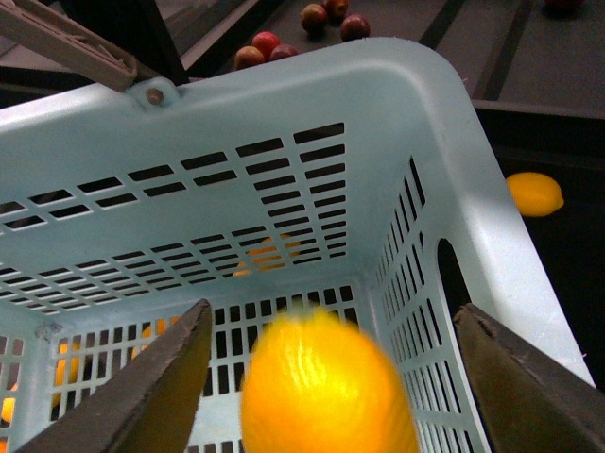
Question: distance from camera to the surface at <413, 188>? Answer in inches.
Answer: ~6.9 in.

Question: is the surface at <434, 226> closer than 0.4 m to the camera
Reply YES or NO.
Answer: YES.

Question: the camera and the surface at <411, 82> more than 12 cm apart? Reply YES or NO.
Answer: YES.

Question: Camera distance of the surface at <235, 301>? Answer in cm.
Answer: ~32.7 cm.

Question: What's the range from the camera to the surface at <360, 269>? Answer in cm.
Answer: ~31.9 cm.

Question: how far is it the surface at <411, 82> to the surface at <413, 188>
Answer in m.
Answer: ~0.047 m.

